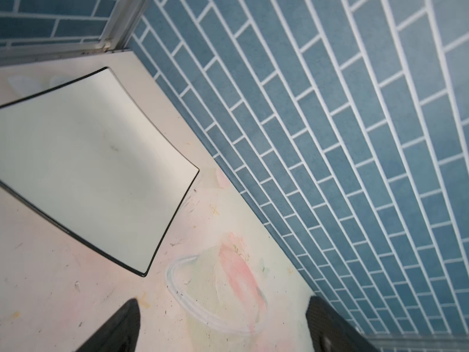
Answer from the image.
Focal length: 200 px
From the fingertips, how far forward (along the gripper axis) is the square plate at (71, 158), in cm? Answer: 18.1
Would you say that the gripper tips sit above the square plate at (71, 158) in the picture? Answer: no
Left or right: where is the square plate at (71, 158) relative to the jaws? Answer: left
